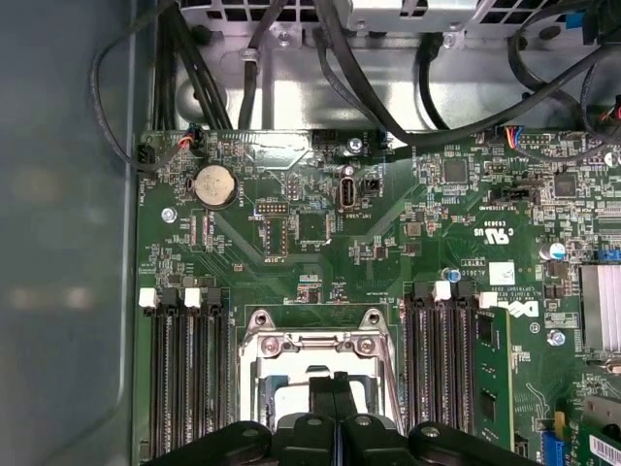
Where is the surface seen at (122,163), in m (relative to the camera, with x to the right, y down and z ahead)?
(-0.089, -0.035, 0.184)

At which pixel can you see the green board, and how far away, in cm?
(292, 242), 19.4 cm

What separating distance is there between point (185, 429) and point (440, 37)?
244 millimetres

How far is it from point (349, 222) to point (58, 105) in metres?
0.131

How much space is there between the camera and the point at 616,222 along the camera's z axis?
0.198m

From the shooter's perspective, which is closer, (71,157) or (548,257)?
(71,157)

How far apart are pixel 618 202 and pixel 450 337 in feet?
0.377

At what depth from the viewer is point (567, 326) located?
193 mm

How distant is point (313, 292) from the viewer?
0.192 metres

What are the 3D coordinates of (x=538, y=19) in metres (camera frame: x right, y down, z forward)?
(0.118, -0.111, 0.195)

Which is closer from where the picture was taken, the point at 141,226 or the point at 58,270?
the point at 58,270

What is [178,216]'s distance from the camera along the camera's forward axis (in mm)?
194

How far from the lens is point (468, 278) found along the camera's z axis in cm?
19.5

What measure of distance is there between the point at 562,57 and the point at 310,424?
0.241 m

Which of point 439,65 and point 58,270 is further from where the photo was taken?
point 439,65

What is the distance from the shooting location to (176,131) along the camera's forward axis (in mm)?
198

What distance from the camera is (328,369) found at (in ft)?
0.596

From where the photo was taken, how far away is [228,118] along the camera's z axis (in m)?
0.210
